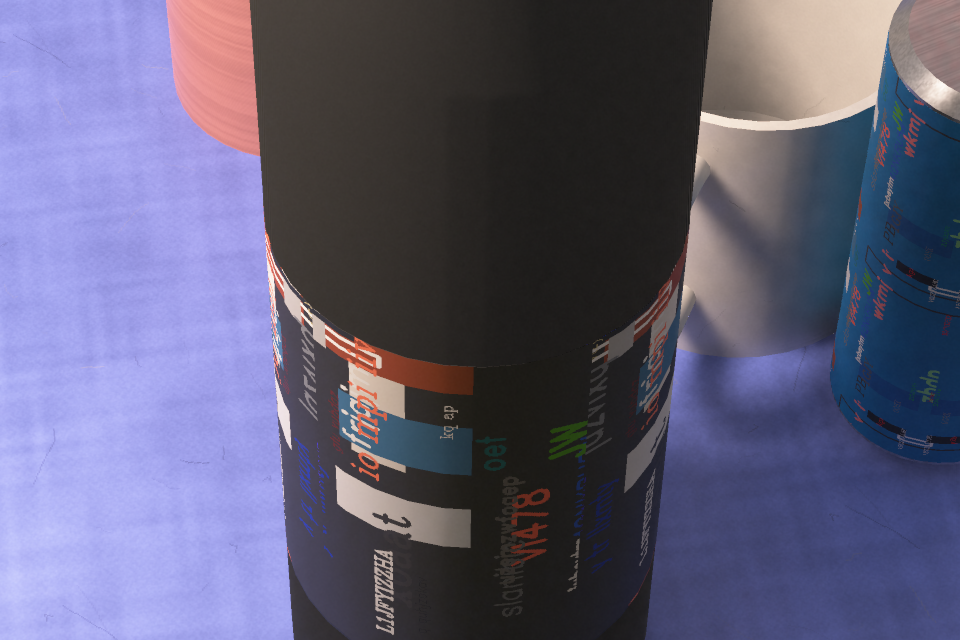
what depth is point (x=382, y=508) at
(Unit: centimeters) Format: JSON
=> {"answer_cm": 61.8}
Please give distance of point (x=723, y=80) from point (x=333, y=568). (Unit: centimeters) Format: JSON
=> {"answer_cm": 22.7}
Please tell me the depth of point (x=585, y=377) as seen from the camera. (Unit: centimeters) Format: JSON
=> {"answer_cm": 58.5}
